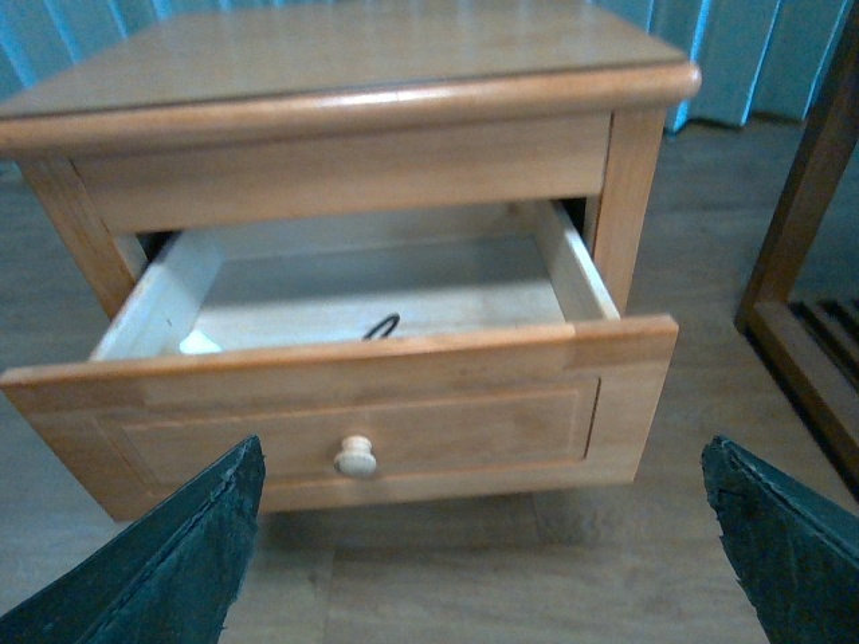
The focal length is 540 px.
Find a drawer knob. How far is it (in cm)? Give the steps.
Location: (356, 462)
Edge pixels: (355, 436), (355, 476)
Size in pixels = 476 − 436 = 40 px
Actual size ≈ 2.4 cm
Distance = focal length × actual size / size in pixels = 540 × 2.4 / 40 = 32.4 cm
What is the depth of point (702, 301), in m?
0.959
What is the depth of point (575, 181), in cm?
39.1
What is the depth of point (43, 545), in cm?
66.2
